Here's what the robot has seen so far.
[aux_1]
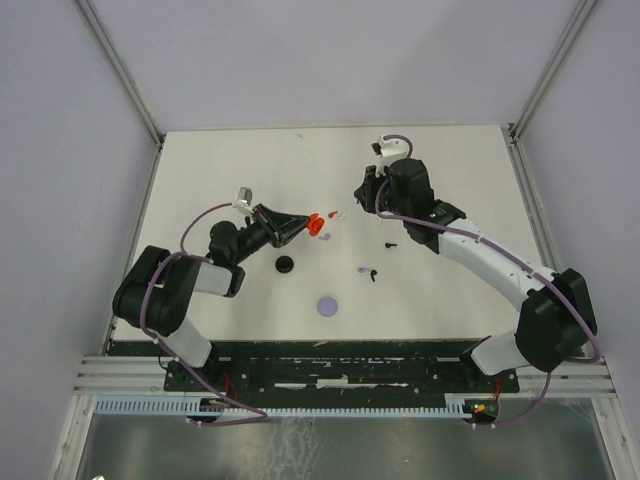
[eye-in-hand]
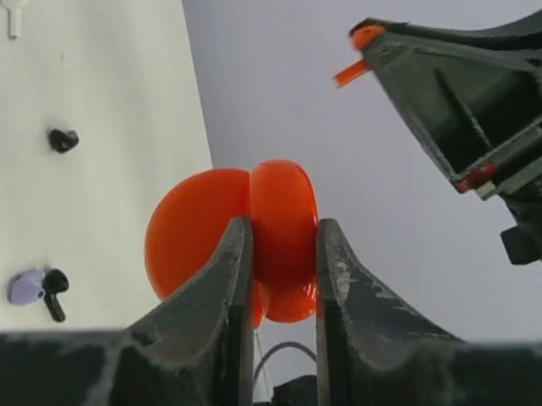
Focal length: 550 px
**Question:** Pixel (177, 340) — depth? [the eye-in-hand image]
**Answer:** Approximately 7 centimetres.

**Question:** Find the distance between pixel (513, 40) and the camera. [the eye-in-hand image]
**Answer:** About 26 centimetres.

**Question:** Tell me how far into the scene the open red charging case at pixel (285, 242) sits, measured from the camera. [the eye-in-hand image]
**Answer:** Approximately 14 centimetres.

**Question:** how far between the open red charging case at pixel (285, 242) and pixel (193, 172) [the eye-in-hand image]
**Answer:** About 54 centimetres.

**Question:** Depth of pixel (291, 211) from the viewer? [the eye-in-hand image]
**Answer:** Somewhere near 15 centimetres.

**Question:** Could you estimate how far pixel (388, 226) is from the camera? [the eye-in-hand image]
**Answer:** Estimated at 83 centimetres.

